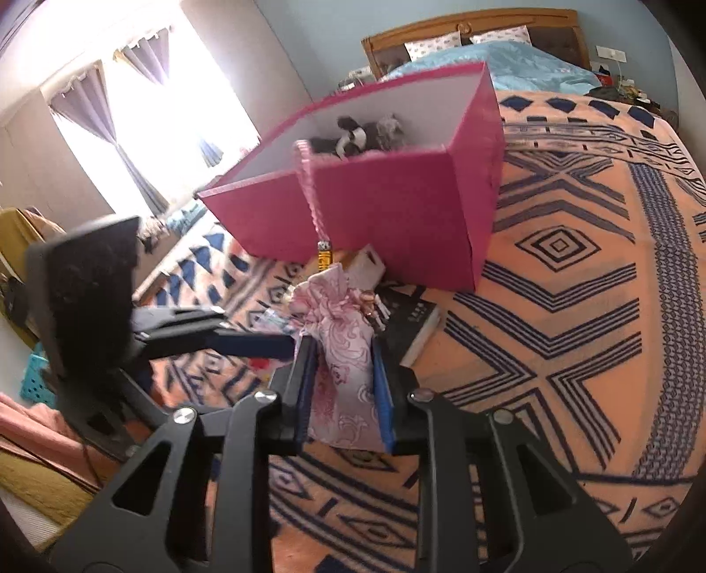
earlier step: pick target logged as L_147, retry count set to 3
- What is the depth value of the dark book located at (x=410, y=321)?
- 6.3 inches
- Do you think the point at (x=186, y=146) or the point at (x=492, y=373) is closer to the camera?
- The point at (x=492, y=373)
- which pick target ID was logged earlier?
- The logged pick target was L_147.
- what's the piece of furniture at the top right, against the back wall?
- It's a bed with a wooden headboard.
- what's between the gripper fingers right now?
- a small patterned cloth pouch
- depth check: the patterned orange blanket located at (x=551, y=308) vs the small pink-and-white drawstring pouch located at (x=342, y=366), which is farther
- The patterned orange blanket
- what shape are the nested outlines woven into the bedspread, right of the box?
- diamonds
